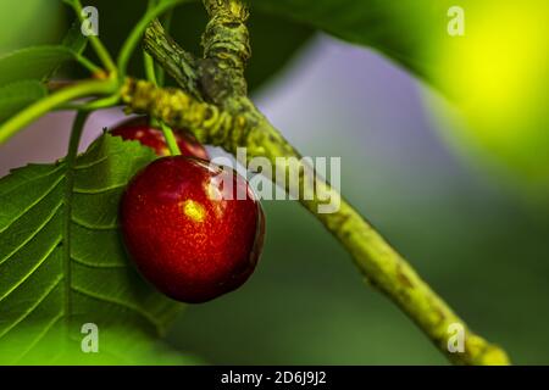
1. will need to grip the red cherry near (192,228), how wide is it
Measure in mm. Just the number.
23
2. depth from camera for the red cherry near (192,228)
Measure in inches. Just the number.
8.3
